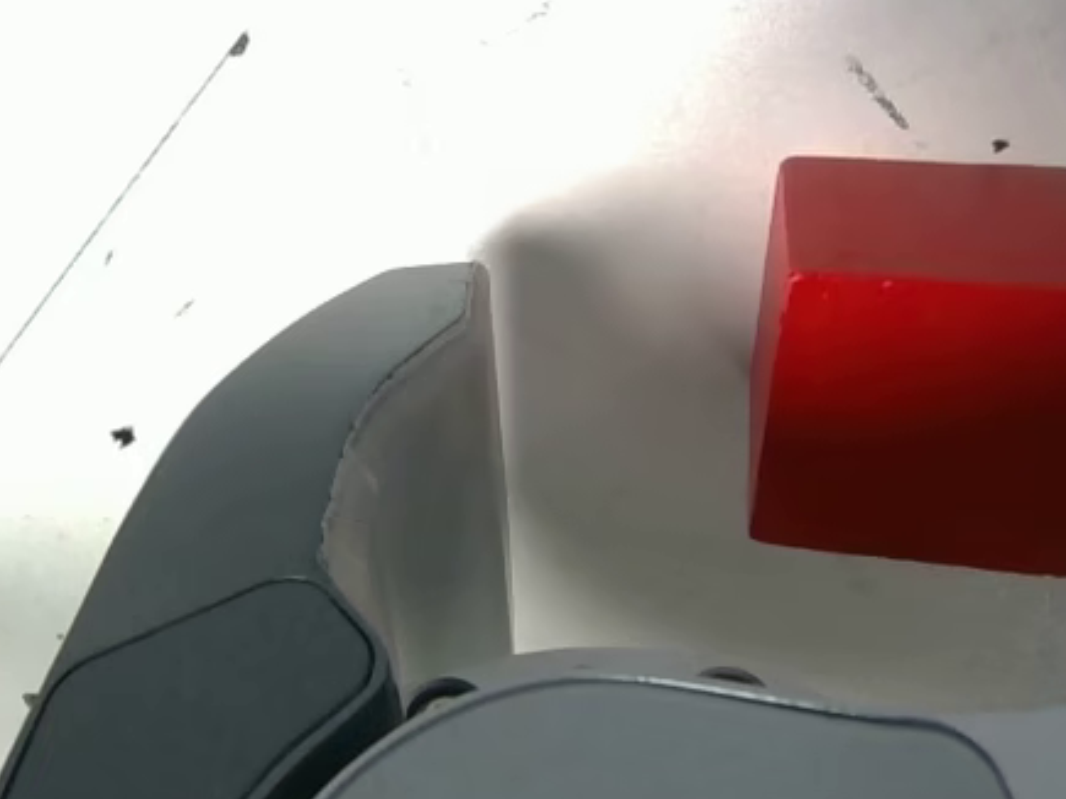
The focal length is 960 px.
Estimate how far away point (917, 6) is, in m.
0.12
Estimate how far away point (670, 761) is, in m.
0.06
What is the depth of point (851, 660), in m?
0.18
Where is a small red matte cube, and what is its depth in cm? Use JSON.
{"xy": [952, 361], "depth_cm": 10.6}
